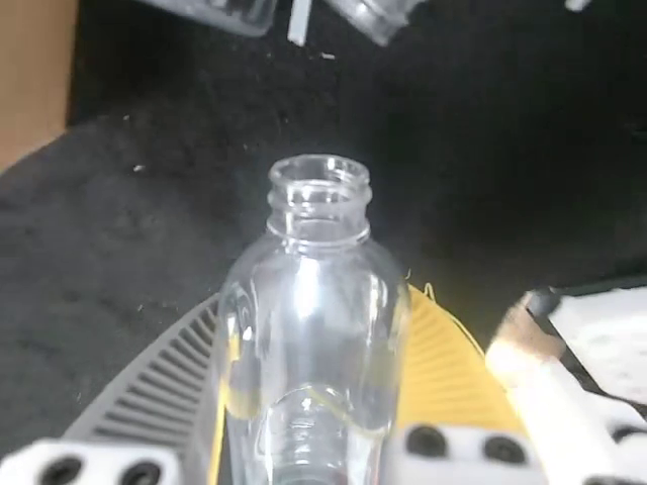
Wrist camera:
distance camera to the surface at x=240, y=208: 0.145 m
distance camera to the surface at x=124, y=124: 0.136 m
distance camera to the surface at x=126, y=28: 0.125 m
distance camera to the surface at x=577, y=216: 0.141 m
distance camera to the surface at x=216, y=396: 0.097 m
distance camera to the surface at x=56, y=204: 0.147 m
